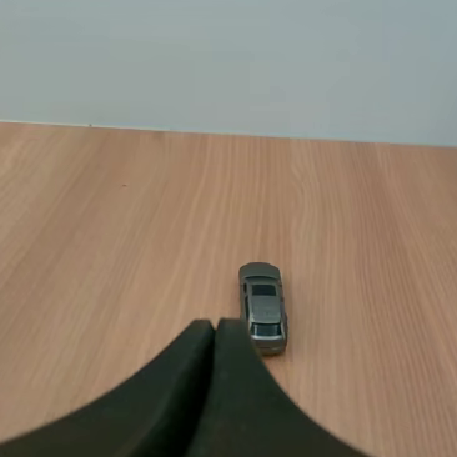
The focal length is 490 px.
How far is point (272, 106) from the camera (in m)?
0.47
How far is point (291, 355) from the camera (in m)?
0.27
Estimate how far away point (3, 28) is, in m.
0.43
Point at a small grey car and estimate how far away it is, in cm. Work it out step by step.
Position in the image: (262, 307)
Endpoints: (241, 311), (284, 305)
Apparent size = sqrt((284 - 241)^2 + (311 - 305)^2) = 43 px
Physical size: about 2.5 cm
Distance = focal length * physical size / apparent size = 490 * 2.5 / 43 = 28.5 cm
